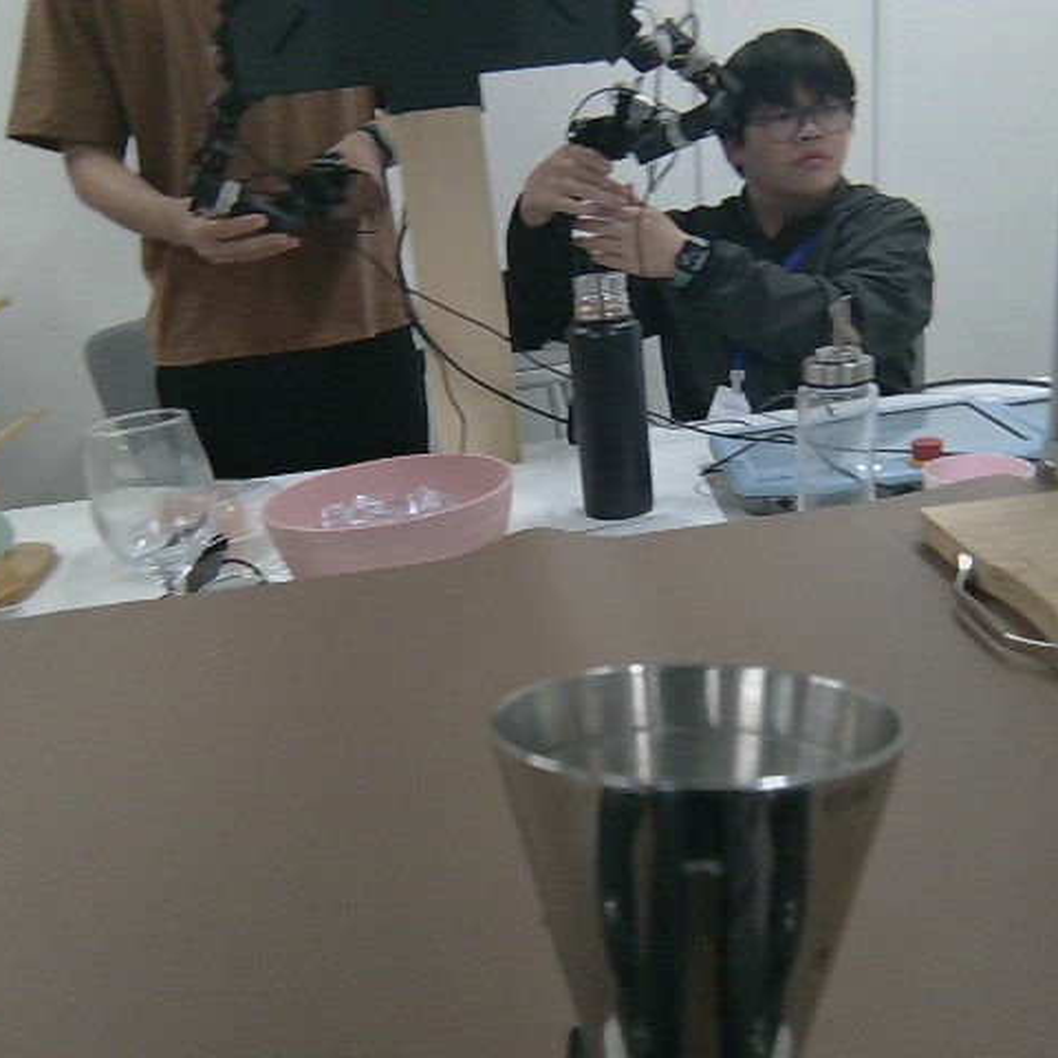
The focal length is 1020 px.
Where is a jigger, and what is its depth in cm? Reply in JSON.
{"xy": [699, 803], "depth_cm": 10.1}
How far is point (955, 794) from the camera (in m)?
0.34
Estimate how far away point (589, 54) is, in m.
1.09
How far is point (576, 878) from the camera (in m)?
0.11
